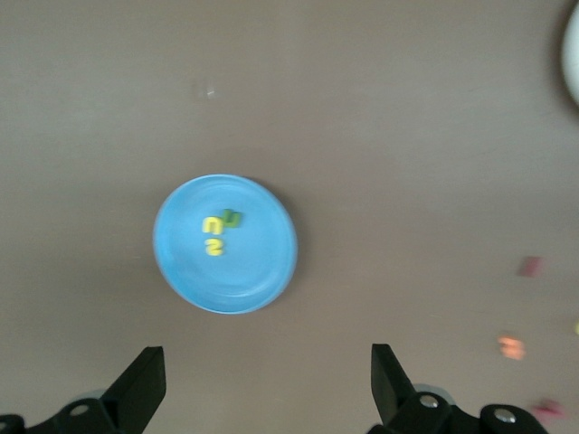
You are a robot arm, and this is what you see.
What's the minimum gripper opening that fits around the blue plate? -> 20 centimetres
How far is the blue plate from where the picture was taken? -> 50 centimetres
